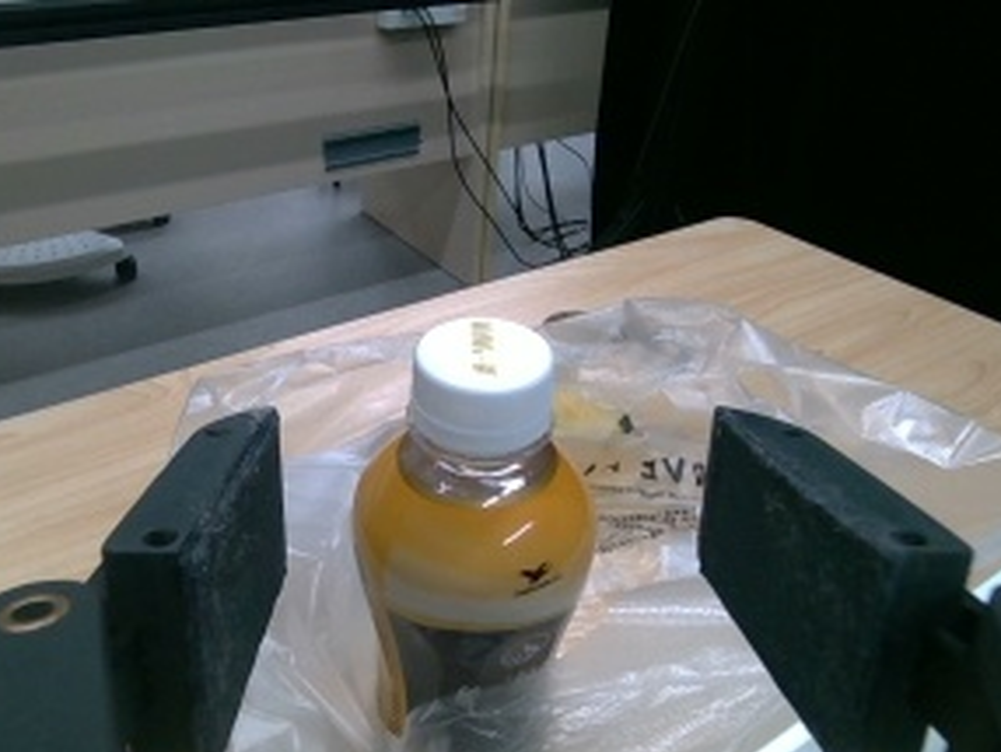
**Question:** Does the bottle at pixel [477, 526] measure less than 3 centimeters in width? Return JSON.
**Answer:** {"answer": false}

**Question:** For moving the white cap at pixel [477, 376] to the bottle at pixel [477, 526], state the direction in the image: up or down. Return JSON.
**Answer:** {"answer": "down"}

